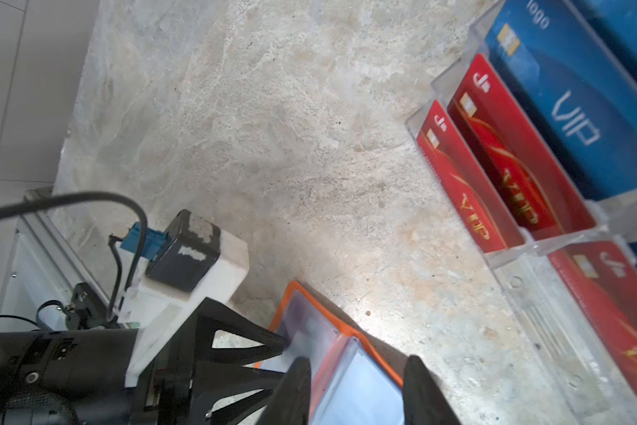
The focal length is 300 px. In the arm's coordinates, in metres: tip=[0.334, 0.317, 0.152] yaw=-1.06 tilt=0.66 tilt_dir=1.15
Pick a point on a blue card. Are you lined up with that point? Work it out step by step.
Blue card: pixel (618, 149)
Going straight down, the gripper lands at: (426, 284)
Gap right in the picture ≈ 0.086 m
Gap up in the picture ≈ 0.069 m
Picture right, in the arm's axes = (cos(yaw), sin(yaw)) = (cos(-1.06), sin(-1.06)) = (0.489, -0.872)
Picture up, in the arm's axes = (-sin(yaw), cos(yaw)) = (0.872, 0.489)
Move = gap right × picture right + gap up × picture up = 0.086 × (0.489, -0.872) + 0.069 × (0.872, 0.489) = (0.102, -0.041) m
New position = tip + move = (0.334, 0.317) + (0.102, -0.041) = (0.436, 0.276) m
Distance to move = √(0.102² + (-0.041)²) = 0.110 m
Lined up (within 0.02 m)? 0.110 ≥ 0.02, so no
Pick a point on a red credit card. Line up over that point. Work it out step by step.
Red credit card: pixel (476, 201)
Going straight down, the gripper lands at: (426, 284)
Gap right in the picture ≈ 0.036 m
Gap up in the picture ≈ 0.054 m
Picture right, in the arm's axes = (cos(yaw), sin(yaw)) = (cos(-1.06), sin(-1.06)) = (0.489, -0.872)
Picture up, in the arm's axes = (-sin(yaw), cos(yaw)) = (0.872, 0.489)
Move = gap right × picture right + gap up × picture up = 0.036 × (0.489, -0.872) + 0.054 × (0.872, 0.489) = (0.065, -0.005) m
New position = tip + move = (0.334, 0.317) + (0.065, -0.005) = (0.399, 0.312) m
Distance to move = √(0.065² + (-0.005)²) = 0.065 m
Already lined up (within 0.02 m)? 0.065 ≥ 0.02, so no
